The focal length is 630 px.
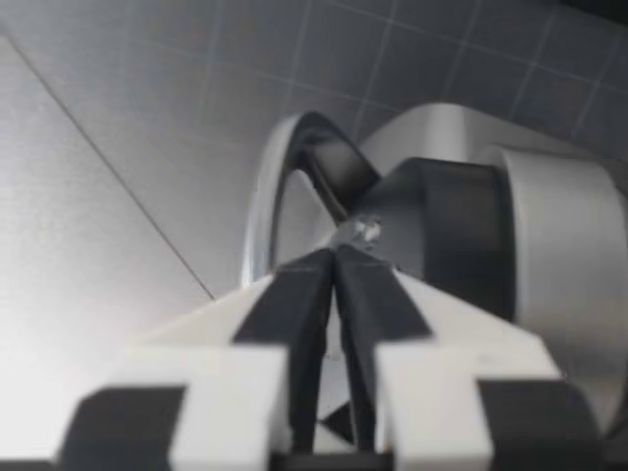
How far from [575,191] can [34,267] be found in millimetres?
374

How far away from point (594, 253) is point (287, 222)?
285 mm

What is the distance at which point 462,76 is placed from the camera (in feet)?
1.246

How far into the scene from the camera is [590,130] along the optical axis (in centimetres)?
40.0

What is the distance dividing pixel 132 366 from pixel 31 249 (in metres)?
0.397

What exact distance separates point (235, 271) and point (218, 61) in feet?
0.475

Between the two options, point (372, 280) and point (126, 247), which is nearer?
point (372, 280)

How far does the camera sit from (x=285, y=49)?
0.365 metres

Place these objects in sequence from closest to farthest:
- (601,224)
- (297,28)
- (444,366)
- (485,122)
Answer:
(444,366)
(601,224)
(485,122)
(297,28)

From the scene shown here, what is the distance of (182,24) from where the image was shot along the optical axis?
13.95 inches

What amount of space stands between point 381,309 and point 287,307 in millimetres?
13

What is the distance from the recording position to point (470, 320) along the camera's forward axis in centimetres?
7.6

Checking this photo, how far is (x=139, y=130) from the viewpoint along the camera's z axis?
1.255 feet

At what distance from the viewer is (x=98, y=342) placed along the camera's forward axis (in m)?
0.456

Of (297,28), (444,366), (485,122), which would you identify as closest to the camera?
(444,366)

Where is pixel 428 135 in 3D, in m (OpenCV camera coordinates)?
(0.044, -0.044, 0.288)

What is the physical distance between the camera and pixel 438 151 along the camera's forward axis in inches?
11.03

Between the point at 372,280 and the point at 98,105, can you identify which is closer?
the point at 372,280

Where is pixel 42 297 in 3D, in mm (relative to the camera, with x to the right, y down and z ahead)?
(-203, 46, 436)

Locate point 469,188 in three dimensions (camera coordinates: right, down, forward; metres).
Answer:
(0.038, -0.012, 0.174)

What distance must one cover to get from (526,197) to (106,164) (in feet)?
0.984

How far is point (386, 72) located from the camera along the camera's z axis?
37.6cm
